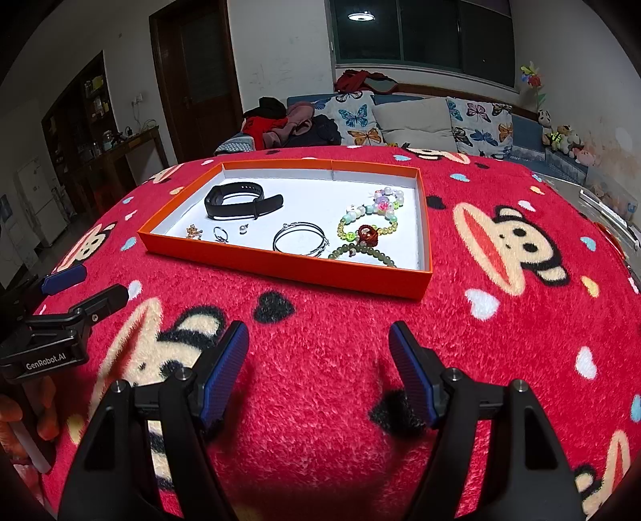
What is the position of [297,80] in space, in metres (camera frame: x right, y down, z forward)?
(-0.196, -1.453, 1.585)

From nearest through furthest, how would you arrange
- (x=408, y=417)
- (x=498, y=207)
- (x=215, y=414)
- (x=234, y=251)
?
(x=215, y=414) → (x=408, y=417) → (x=234, y=251) → (x=498, y=207)

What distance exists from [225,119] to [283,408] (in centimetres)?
253.4

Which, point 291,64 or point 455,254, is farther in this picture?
point 291,64

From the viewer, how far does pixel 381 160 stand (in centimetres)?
38.2

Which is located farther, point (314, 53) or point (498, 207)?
point (314, 53)

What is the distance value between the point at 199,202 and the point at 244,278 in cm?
19.1

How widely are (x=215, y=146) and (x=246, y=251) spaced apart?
2.543m

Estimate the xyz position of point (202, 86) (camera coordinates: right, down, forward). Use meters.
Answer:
(-1.178, -1.728, 1.767)

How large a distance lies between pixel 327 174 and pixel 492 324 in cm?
26.9

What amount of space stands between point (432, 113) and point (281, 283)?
1.798m

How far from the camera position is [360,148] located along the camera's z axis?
1.438 feet

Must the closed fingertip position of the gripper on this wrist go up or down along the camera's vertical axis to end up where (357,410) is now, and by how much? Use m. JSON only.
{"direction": "down", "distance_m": 0.047}

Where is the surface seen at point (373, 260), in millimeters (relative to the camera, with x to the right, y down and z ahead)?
(45, -1, 207)

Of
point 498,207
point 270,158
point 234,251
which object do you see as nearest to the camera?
point 234,251

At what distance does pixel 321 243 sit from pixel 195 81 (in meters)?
2.644

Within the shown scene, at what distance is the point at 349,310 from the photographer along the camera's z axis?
173 millimetres

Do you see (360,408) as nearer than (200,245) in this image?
Yes

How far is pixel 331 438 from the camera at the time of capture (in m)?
0.106

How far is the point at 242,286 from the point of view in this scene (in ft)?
0.645

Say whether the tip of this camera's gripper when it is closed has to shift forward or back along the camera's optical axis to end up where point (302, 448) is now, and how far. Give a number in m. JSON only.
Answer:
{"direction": "back", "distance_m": 0.027}

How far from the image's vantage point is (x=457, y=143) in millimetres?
1420

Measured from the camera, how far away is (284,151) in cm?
46.7

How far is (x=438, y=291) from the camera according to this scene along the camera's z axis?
0.585ft

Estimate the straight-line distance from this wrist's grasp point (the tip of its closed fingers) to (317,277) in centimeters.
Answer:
6.0

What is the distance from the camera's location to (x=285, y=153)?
1.497ft

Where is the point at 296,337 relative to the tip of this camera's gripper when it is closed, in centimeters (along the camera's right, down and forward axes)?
(-1.8, 1.5, 3.0)
